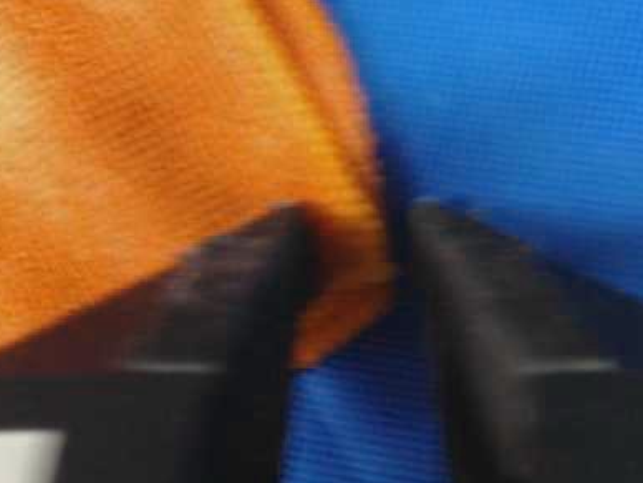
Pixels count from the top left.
1. I need the actual distance from point <378, 10> to point <174, 200>, not the on-screen one.
0.046 meters.
2. Not the pixel distance, the real one: how far is point <193, 166> from point <474, 133>?
0.047 meters.
3. I'd like the distance from the camera to point <174, 200>.
0.180 meters.
4. Does point <193, 166> fall at a range of less than 0.1 meters from the camera?
Nope.
5. In the actual world, point <365, 274> is how far from point <393, 372>?
0.016 meters.
6. Depth reading at point <474, 133>?
0.170 meters.
7. Could you check if point <347, 24> is closer to the camera than 0.4 meters?
Yep.
8. Where along the depth axis is point <365, 274>, counting from the camera?
0.175 meters.
